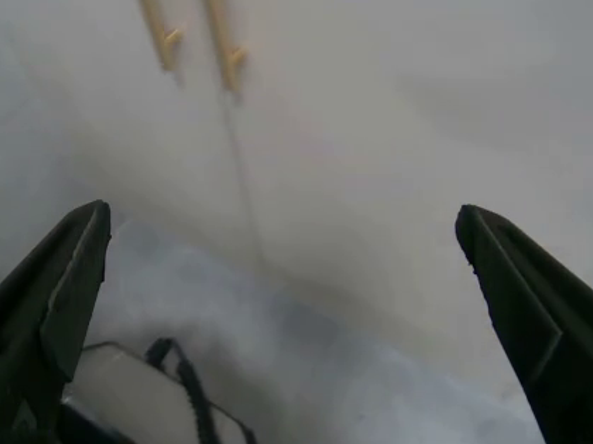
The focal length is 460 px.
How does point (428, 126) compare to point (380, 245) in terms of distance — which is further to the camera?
point (380, 245)

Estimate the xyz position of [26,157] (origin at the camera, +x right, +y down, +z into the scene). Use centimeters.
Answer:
(-47.7, -11.4, 77.9)

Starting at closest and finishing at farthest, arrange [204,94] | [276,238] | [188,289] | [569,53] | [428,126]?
[569,53] → [428,126] → [204,94] → [276,238] → [188,289]

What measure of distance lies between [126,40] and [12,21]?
9.10 inches

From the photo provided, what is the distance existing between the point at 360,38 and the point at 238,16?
0.360 feet

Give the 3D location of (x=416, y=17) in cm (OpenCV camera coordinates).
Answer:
(7.7, -13.3, 31.2)

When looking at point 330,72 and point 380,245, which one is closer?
point 330,72

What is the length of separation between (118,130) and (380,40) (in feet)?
1.526

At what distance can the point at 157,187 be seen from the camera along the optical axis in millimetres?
769

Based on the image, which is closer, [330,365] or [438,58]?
[438,58]

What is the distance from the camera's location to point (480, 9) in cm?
28.9

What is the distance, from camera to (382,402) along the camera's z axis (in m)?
0.806

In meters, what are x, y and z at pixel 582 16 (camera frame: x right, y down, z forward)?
(0.153, -0.111, 0.266)

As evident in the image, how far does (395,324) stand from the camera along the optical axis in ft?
2.252

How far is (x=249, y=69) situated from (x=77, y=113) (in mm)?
413

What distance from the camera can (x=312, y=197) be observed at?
54.2 centimetres

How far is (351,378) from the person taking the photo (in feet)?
2.731

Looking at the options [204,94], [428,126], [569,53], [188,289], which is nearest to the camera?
[569,53]

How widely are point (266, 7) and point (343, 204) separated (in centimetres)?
22.6

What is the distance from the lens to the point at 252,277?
3.147 ft

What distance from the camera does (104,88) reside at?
1.954 ft

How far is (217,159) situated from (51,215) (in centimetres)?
51.3

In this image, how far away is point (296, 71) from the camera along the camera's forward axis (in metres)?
0.403
